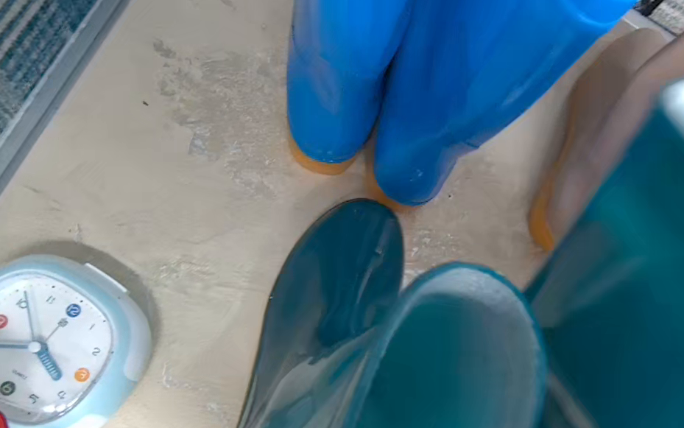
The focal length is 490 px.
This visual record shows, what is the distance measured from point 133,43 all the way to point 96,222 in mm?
135

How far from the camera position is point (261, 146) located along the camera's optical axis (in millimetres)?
415

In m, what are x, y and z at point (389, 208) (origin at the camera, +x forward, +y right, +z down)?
(0.378, 0.038, -0.003)

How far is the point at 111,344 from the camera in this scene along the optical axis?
325 mm

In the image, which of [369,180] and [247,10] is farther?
[247,10]

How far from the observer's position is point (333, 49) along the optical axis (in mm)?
258

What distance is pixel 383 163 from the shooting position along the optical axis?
36.4 centimetres

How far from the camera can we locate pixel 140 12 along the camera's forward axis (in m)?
0.44

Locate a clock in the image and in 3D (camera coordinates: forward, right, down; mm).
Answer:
(40, 350), at (320, -171, 77)

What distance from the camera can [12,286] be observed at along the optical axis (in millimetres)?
331

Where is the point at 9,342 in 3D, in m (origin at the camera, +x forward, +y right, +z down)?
(0.321, -0.188, 0.073)

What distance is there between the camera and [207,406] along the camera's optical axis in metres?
0.35

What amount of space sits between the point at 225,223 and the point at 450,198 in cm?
18.0

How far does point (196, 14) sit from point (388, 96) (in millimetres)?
191

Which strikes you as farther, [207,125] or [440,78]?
[207,125]

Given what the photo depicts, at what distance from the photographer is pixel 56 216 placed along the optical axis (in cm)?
38.2

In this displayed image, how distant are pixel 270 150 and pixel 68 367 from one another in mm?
193
